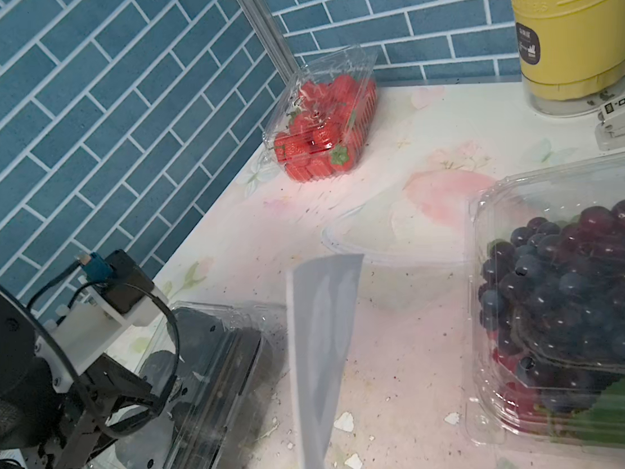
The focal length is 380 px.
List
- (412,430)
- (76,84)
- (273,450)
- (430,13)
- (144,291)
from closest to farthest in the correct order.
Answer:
(144,291) < (412,430) < (273,450) < (430,13) < (76,84)

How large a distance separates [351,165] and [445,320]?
0.910ft

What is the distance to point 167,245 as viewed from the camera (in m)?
0.76

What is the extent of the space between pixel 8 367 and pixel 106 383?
0.243 ft

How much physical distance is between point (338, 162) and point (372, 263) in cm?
17.2

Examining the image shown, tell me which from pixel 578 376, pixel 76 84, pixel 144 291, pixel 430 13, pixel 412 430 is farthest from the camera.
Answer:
pixel 76 84

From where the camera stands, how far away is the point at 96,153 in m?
0.65

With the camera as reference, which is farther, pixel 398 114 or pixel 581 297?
pixel 398 114

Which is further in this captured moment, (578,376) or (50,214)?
(50,214)

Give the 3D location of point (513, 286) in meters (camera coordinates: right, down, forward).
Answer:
(0.145, 0.036, 0.272)

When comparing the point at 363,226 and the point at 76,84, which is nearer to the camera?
the point at 363,226

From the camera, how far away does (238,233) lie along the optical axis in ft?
2.09

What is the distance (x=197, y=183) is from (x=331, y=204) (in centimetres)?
34.4

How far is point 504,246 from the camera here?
0.30m

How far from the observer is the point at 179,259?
2.243ft

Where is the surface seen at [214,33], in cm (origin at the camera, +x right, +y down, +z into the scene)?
(-18.3, -34.5, 74.3)

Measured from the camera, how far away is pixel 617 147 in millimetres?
392

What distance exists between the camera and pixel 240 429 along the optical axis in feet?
1.21

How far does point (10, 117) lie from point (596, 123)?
760mm

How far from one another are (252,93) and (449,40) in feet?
1.32

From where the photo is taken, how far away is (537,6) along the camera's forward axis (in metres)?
0.37

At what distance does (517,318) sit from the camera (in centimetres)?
26.2

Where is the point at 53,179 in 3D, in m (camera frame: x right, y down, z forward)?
(-0.414, -0.078, 0.615)
